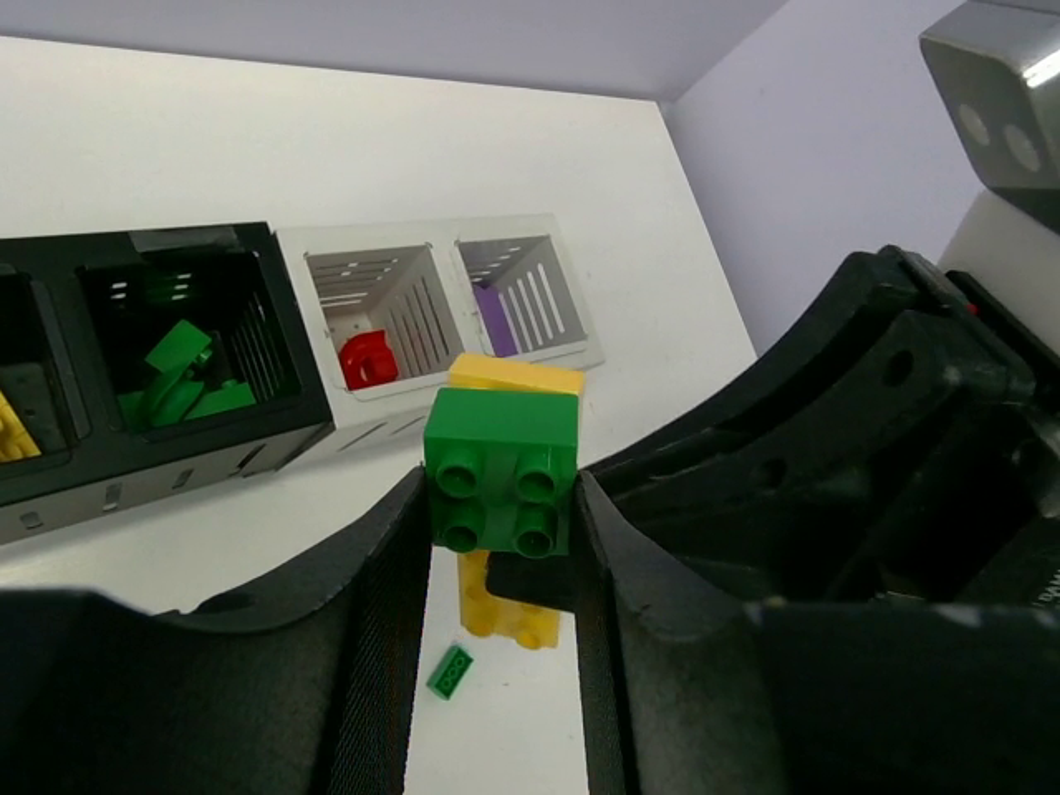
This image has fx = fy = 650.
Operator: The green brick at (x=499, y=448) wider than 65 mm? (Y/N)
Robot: N
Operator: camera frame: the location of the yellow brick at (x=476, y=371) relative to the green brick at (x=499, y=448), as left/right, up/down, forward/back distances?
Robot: 6 mm to the left, 16 mm up, 21 mm forward
